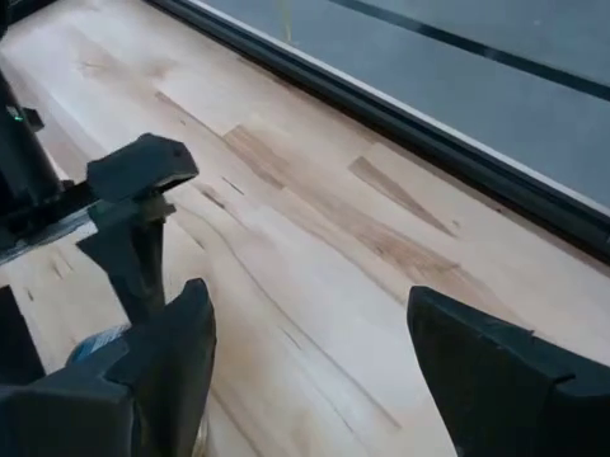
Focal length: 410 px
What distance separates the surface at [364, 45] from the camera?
Estimated at 189cm.
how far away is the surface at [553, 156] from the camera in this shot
The camera is 142cm from the surface at [553, 156].
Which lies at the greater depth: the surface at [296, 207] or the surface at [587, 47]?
Farther: the surface at [587, 47]
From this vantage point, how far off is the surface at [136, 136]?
Approximately 40cm.
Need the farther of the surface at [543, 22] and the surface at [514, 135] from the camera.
The surface at [543, 22] is further.
